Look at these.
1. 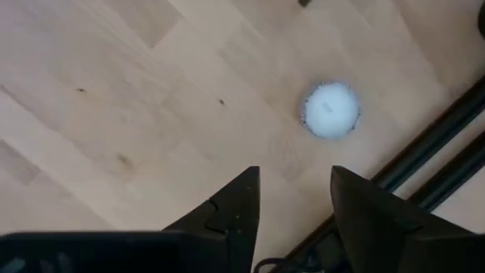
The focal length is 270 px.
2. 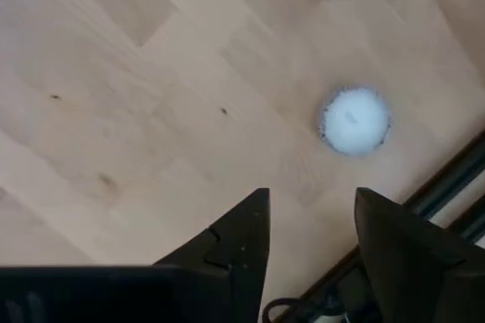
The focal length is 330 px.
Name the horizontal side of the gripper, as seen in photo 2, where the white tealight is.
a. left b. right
b
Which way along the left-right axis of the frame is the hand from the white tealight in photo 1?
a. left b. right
a
